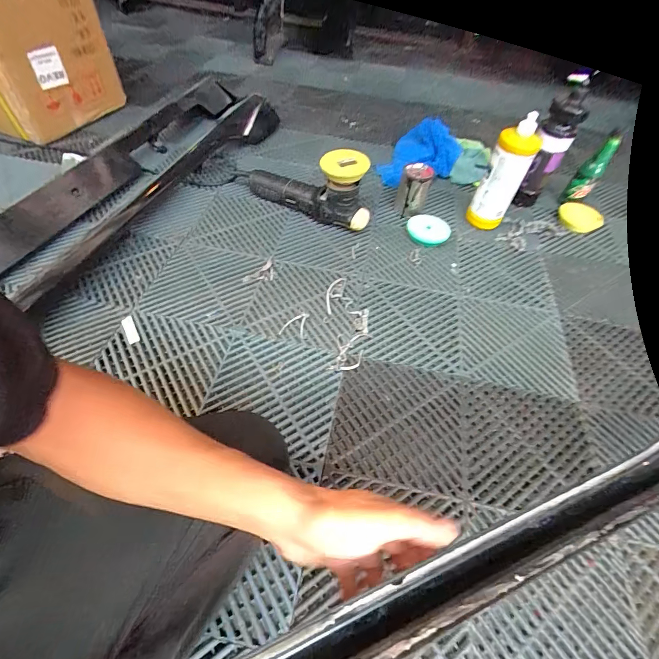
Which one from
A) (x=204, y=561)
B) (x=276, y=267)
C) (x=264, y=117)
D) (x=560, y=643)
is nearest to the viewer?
(x=204, y=561)

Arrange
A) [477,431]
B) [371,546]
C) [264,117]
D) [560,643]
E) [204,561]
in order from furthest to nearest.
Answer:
1. [264,117]
2. [477,431]
3. [560,643]
4. [204,561]
5. [371,546]

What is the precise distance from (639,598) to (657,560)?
6.0cm

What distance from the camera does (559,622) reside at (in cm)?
41.2

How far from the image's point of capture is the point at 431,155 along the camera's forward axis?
3.305ft

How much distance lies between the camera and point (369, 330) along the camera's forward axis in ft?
2.156

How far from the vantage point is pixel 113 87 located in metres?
1.123

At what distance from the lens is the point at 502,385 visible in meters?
0.604

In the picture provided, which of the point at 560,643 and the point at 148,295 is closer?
the point at 560,643

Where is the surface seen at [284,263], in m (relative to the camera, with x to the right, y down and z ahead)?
(-0.097, -0.141, 0.759)

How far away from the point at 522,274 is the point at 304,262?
478 millimetres

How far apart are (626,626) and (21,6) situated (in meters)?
1.490

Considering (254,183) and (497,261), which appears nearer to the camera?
(497,261)

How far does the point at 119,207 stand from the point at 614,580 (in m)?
1.135

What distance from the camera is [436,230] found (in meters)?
0.819

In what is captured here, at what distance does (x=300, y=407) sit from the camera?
554 mm

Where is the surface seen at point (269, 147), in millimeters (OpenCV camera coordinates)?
(-186, -569, 1112)

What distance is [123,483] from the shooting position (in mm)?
283

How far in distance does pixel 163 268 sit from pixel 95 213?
24.5cm

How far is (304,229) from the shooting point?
82.4cm

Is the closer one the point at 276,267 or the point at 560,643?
the point at 560,643

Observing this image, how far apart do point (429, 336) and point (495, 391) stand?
146 mm

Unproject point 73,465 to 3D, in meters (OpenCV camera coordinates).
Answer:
(-0.206, 0.109, 0.286)
